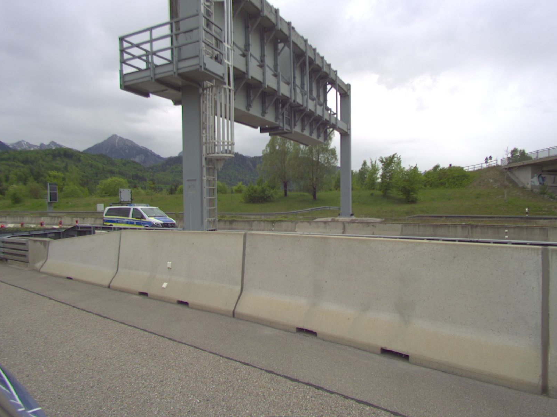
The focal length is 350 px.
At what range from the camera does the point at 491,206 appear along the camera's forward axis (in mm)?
40628

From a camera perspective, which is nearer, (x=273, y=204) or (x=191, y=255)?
(x=191, y=255)

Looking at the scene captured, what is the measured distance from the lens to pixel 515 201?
41.9m

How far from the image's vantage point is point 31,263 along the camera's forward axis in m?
9.92

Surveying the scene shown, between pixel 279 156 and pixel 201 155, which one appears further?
pixel 279 156

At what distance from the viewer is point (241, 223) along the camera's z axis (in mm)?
25822

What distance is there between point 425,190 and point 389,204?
1244 centimetres

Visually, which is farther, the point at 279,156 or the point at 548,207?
the point at 279,156

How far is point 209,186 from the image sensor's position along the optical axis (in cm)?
974

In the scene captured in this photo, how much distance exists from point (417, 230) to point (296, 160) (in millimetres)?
32432

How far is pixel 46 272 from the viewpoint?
8.75 metres

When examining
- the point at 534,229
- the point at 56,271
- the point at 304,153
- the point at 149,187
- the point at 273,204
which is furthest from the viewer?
the point at 149,187

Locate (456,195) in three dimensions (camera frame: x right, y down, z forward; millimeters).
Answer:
(26522, -1846, 51421)

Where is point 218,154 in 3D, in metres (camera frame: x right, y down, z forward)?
(-1.54, -1.34, 8.93)

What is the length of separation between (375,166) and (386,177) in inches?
414

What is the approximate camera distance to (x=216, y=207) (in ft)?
32.0

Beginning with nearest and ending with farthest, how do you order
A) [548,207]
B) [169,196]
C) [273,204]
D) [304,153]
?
[548,207] < [304,153] < [273,204] < [169,196]

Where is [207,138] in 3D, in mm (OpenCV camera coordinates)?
(-1950, -1874, 9545)

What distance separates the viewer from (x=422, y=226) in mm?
20106

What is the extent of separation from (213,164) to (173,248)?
409cm

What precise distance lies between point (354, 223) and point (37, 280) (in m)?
17.4

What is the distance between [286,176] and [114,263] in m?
48.9

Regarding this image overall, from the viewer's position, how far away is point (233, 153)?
30.8ft
